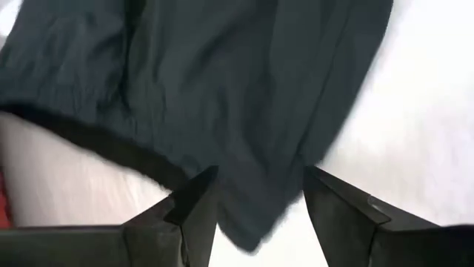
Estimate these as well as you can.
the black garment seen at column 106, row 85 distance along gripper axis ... 18.4cm
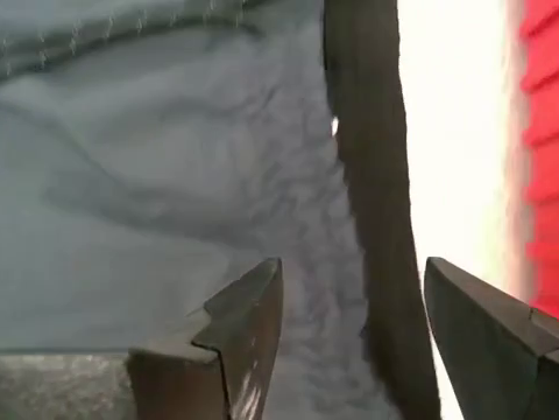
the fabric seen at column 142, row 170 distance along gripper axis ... 8.6cm
